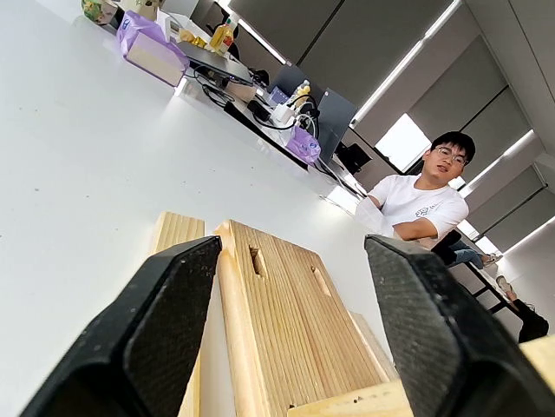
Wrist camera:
Which has more distance from the camera: the surface at (302, 168) or the surface at (44, 373)?
Of the surface at (44, 373) and the surface at (302, 168), the camera is farther from the surface at (302, 168).

Compute the depth of the surface at (414, 292) in camera coordinates. Give it in inches.
The estimated depth of the surface at (414, 292) from the camera is 2.6 in.

Guess how far the surface at (433, 265) is from the lens. Give it in inches.
The surface at (433, 265) sits 2.7 in from the camera.

Say the depth of the surface at (364, 355). Give it in inches.
The surface at (364, 355) is at a depth of 9.2 in.

So how far is the surface at (44, 373) from the surface at (310, 200)? Give it in inches.
In the real scene, the surface at (44, 373) and the surface at (310, 200) are separated by 20.1 in, point to point.

Straight-line distance, the surface at (414, 292) to the surface at (54, 155)? Give it in inches.
The surface at (414, 292) and the surface at (54, 155) sit about 10.3 in from each other.

